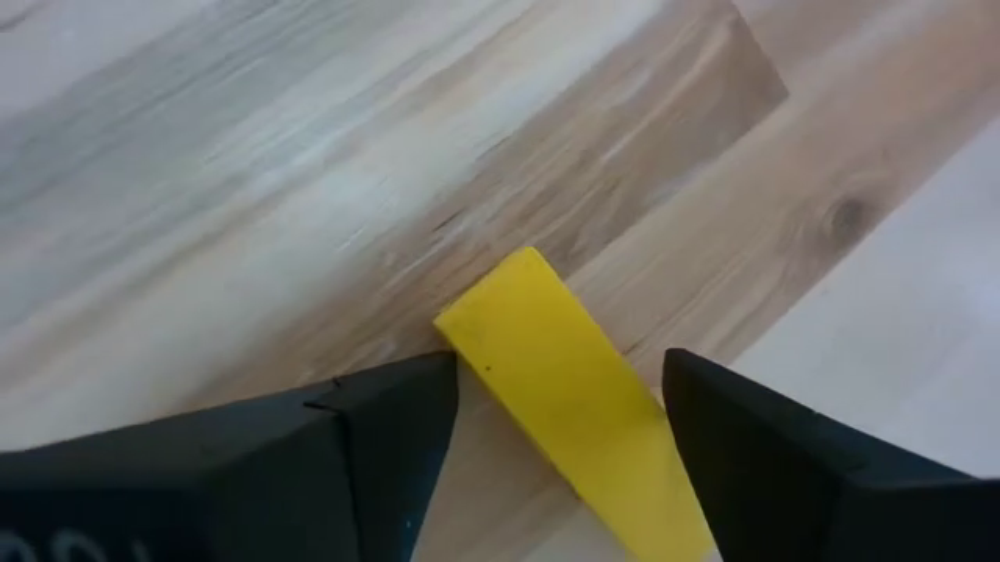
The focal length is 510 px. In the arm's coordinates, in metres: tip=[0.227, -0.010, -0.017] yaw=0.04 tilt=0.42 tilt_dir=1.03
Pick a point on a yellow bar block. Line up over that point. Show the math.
Yellow bar block: at (533, 344)
Where the gripper would land: (551, 374)
Offset right in the image ≈ -0.007 m
Offset up in the image ≈ 0.008 m
Image right, in the arm's axes = (cos(yaw), sin(yaw)) = (cos(0.04), sin(0.04)) = (0.999, 0.040)
Image up, in the arm's axes = (-sin(yaw), cos(yaw)) = (-0.040, 0.999)
Move = offset right × image right + offset up × image up = -0.007 × (0.999, 0.040) + 0.008 × (-0.040, 0.999) = (-0.007, 0.008) m
Goal = tip + move = (0.227, -0.010) + (-0.007, 0.008) = (0.220, -0.002) m
Distance to move = √((-0.007)² + 0.008²) = 0.011 m
Lined up before moving (within 0.02 m)? 0.011 < 0.02, so yes
